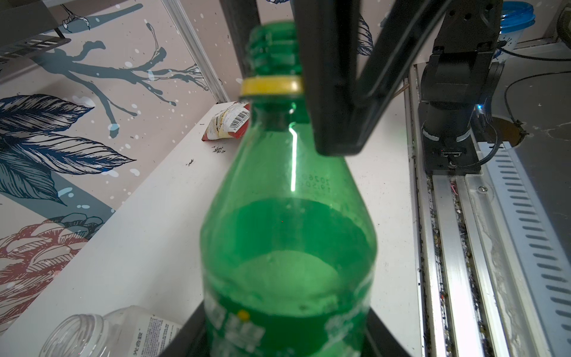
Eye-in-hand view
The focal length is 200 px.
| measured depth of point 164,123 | 71.3 cm |
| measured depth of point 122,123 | 60.1 cm |
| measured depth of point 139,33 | 63.1 cm |
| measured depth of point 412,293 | 24.5 cm |
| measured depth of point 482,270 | 23.8 cm |
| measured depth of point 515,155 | 31.4 cm |
